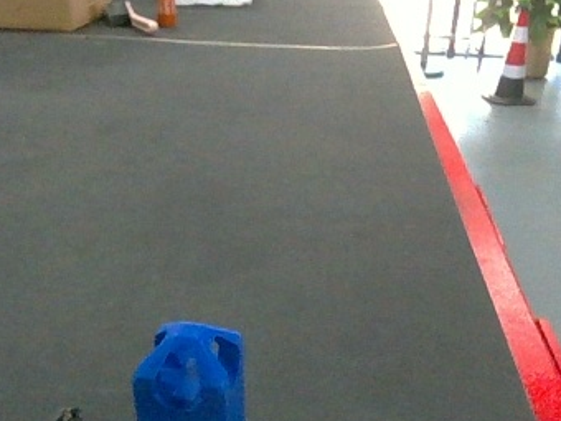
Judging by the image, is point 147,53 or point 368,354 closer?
point 368,354

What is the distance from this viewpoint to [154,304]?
511mm

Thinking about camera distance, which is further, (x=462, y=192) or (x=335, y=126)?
(x=335, y=126)

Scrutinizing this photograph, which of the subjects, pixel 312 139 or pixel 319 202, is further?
pixel 312 139

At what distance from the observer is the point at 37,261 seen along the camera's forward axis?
570 millimetres

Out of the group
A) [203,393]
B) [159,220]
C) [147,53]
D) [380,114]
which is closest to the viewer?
[203,393]

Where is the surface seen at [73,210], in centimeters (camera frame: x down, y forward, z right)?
(0.1, 66.9, -20.9)

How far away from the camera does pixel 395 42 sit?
1.479 m

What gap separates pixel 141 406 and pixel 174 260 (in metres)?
0.277

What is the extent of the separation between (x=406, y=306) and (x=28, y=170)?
1.566 ft

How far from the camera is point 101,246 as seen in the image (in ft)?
1.957

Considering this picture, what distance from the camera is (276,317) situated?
0.497m

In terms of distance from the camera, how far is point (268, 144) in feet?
2.841

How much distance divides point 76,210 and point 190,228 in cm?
12.4

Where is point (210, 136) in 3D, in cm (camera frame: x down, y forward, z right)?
(-9.9, 89.3, -9.4)

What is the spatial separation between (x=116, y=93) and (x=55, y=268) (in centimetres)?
54.9

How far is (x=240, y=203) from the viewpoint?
698 mm

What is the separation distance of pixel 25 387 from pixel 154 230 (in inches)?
9.37

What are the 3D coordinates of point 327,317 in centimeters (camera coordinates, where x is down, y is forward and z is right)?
(8.2, 49.9, 3.6)

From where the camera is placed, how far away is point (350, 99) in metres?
1.055

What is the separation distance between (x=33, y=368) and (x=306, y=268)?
0.776 feet

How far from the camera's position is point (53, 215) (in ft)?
2.162

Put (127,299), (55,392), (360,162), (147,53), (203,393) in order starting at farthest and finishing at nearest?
(147,53), (360,162), (127,299), (55,392), (203,393)
